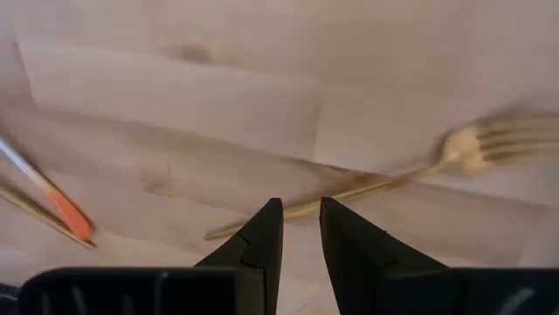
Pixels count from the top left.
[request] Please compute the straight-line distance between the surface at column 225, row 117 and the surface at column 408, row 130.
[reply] Straight line: 9.8 centimeters.
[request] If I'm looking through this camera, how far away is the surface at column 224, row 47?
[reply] That's 14.7 centimeters.
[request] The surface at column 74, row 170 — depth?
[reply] Roughly 20.5 centimeters from the viewpoint.
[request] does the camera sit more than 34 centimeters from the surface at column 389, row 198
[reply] Nope.
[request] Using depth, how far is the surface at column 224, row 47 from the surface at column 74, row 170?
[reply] Roughly 14.9 centimeters in a straight line.
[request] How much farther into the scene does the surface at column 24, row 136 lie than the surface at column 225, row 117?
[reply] Close to 4.1 centimeters.
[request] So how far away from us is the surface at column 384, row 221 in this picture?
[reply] It's roughly 16.5 centimeters from the lens.
